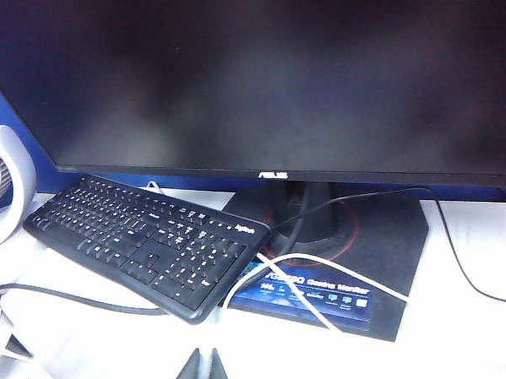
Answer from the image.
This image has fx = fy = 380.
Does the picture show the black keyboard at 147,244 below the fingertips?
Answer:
no
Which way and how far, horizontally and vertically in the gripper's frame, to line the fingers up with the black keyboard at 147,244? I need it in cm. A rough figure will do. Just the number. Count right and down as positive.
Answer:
(-12, 24)
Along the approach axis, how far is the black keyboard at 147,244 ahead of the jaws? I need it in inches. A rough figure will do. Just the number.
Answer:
14
